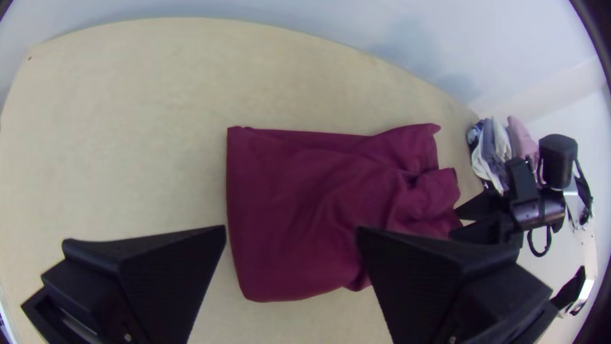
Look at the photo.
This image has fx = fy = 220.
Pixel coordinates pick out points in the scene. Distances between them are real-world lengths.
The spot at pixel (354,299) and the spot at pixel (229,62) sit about 307 millimetres from each other.
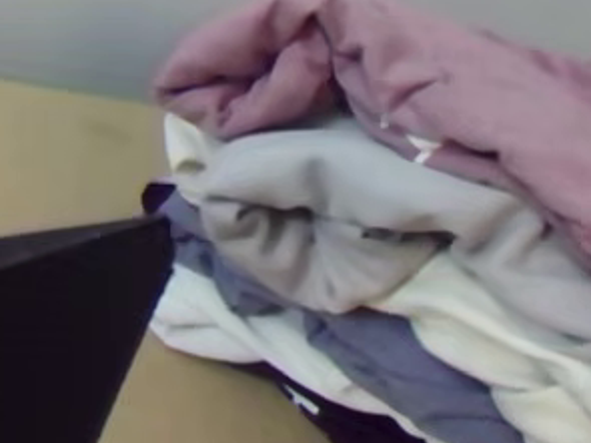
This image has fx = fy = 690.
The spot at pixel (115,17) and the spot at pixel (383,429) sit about 379 millimetres from each other.
